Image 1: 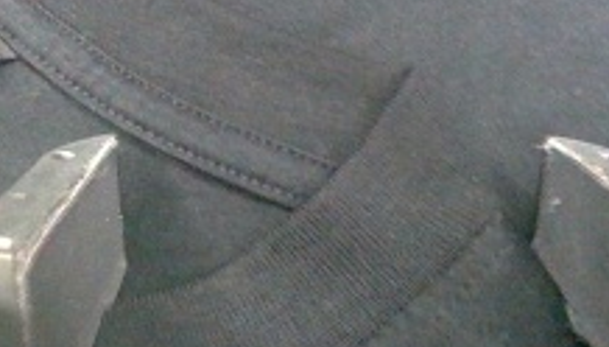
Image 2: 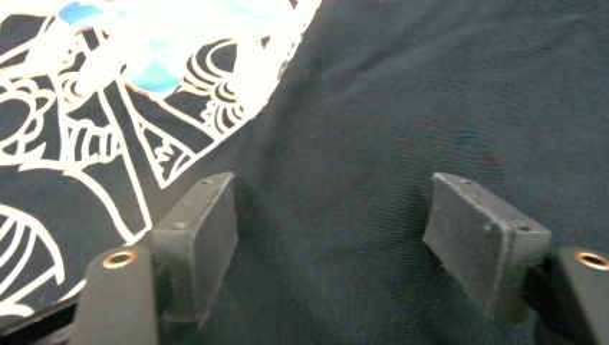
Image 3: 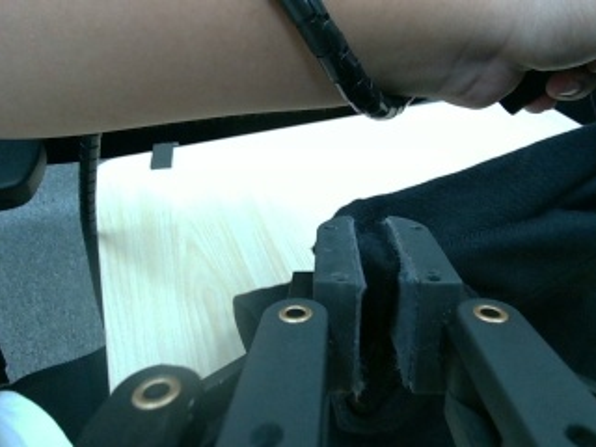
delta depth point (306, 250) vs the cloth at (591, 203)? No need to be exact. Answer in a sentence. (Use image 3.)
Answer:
Relative to the cloth at (591, 203), point (306, 250) is further back by 21 cm.
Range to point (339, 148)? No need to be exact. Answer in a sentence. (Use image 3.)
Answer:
The picture puts point (339, 148) at a depth of 46 cm.
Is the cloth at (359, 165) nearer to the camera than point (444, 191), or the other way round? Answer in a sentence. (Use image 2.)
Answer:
Measured from the camera, the closer of point (444, 191) and the cloth at (359, 165) is point (444, 191).
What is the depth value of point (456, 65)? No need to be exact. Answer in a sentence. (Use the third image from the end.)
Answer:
The distance between the camera and point (456, 65) comes out to 15 cm.
